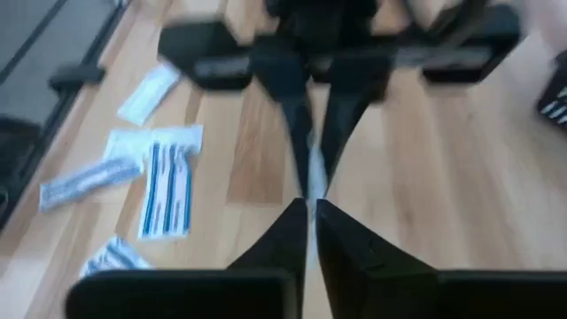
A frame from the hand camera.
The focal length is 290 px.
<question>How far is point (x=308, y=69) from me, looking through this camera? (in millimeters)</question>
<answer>154 mm</answer>
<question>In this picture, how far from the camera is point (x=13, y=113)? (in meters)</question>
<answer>0.291 m</answer>
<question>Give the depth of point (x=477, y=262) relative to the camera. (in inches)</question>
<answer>7.6 in</answer>
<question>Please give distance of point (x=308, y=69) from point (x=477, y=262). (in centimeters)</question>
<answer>17.1 cm</answer>
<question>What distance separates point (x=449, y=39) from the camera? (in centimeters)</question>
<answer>14.3 cm</answer>
